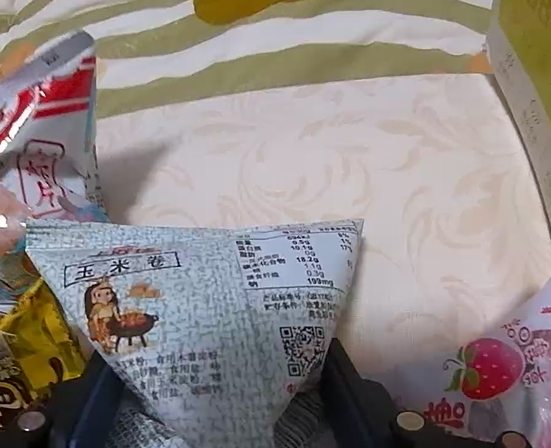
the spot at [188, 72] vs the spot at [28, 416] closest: The spot at [28, 416].
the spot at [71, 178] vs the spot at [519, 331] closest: The spot at [519, 331].
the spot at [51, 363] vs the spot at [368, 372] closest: The spot at [51, 363].
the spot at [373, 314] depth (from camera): 0.146 m.
